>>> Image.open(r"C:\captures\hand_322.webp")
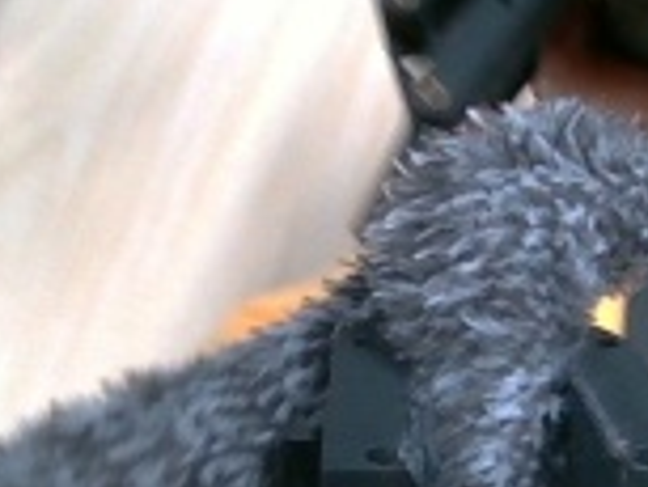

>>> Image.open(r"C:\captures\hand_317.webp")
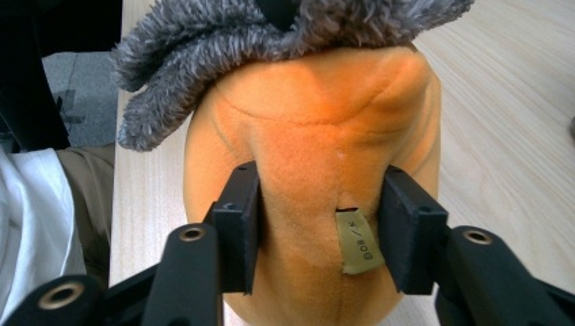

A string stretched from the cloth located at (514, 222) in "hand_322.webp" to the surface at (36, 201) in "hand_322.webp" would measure 22.9 centimeters.
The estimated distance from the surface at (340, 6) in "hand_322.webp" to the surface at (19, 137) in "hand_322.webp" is 15.7 centimeters.
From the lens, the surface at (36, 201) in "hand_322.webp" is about 30.6 centimeters away.
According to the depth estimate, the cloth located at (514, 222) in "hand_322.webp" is 10.8 centimeters from the camera.
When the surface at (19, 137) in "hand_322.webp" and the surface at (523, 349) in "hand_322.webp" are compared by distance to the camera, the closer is the surface at (523, 349) in "hand_322.webp".
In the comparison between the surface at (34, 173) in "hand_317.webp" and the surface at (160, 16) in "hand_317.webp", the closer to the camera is the surface at (160, 16) in "hand_317.webp".
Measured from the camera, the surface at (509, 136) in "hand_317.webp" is 23.7 centimeters away.
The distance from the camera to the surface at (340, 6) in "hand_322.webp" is 41.3 centimeters.
